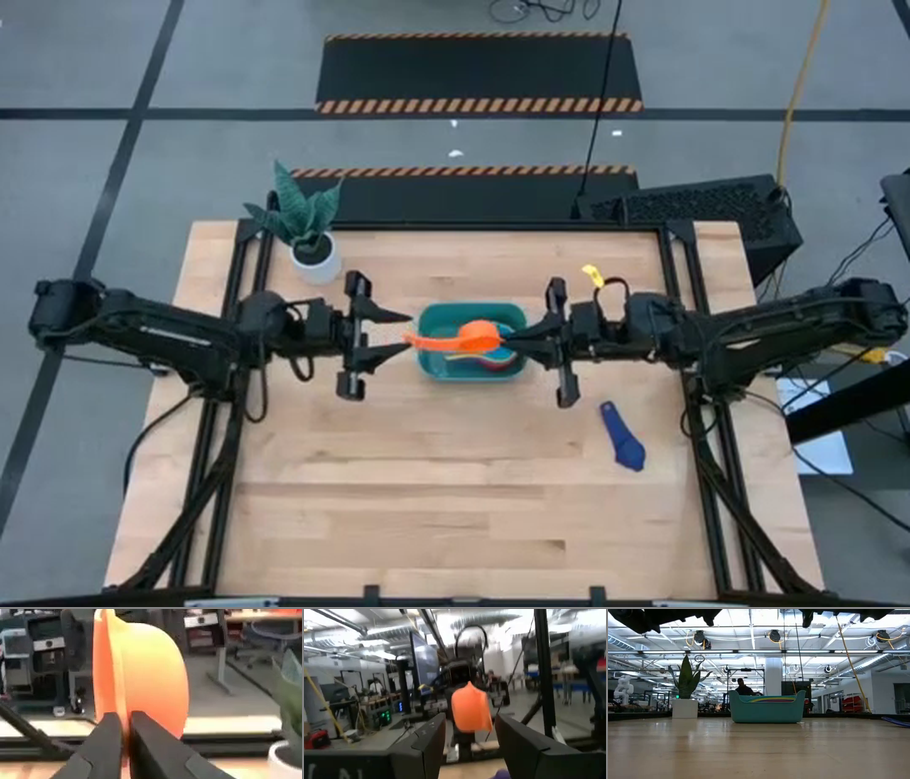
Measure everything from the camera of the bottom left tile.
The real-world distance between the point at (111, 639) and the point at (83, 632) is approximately 0.5 feet.
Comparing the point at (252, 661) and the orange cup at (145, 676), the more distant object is the point at (252, 661).
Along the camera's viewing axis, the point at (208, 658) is 14.7 feet out.
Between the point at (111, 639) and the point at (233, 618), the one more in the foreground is the point at (111, 639).
